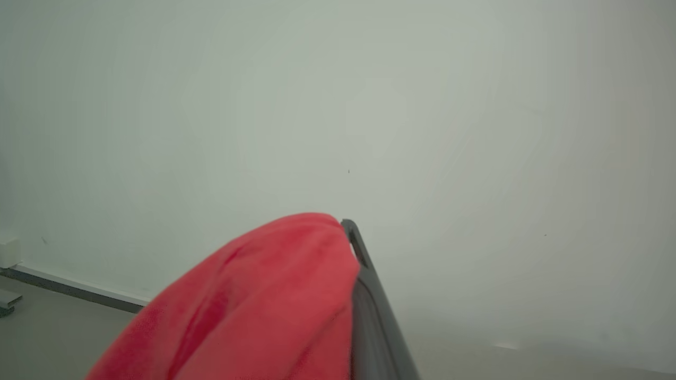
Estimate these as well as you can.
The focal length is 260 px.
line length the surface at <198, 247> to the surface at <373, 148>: 54.3 centimeters
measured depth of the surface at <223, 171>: 66.2 centimeters
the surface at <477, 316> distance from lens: 68.7 centimeters
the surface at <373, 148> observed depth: 62.4 centimeters
